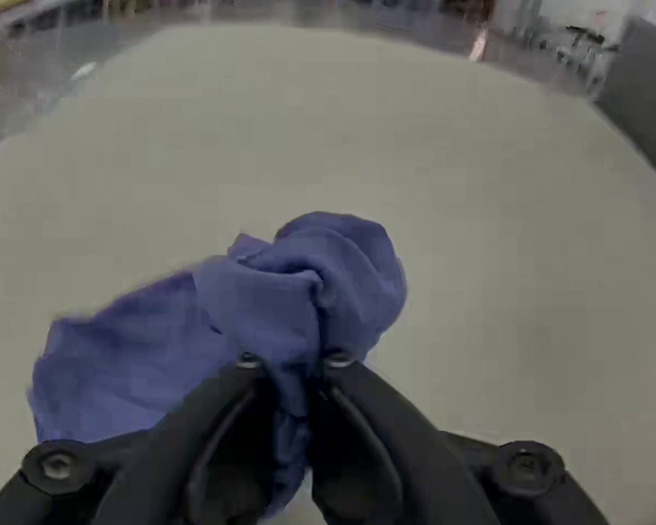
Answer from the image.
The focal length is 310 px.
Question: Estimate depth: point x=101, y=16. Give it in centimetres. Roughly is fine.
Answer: about 305 centimetres

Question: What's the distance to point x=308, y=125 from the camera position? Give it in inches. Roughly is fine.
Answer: about 20 inches

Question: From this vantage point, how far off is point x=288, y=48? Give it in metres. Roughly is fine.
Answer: about 0.77 metres

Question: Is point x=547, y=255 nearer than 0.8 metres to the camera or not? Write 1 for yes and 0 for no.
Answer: 1

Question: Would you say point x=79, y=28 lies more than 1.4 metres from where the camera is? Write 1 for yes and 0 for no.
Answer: 1

